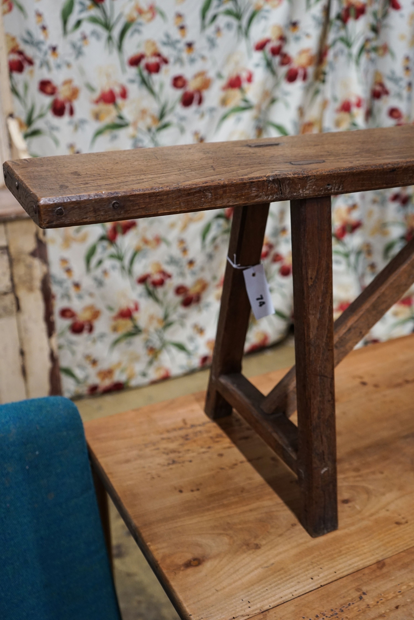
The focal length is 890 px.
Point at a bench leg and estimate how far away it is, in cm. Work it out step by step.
Pixel: (315, 363)
Endpoints: (310, 199), (320, 534)
Span in the image = √((320 - 310)² + (534 - 199)²) = 335 px
Actual span ≈ 41.0 cm
Distance from the camera = focal length · actual span / span in the image = 890 · 41.0 / 335 = 108.9 cm
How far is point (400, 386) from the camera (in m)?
1.462
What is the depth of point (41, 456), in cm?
106.7
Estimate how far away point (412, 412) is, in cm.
138.7
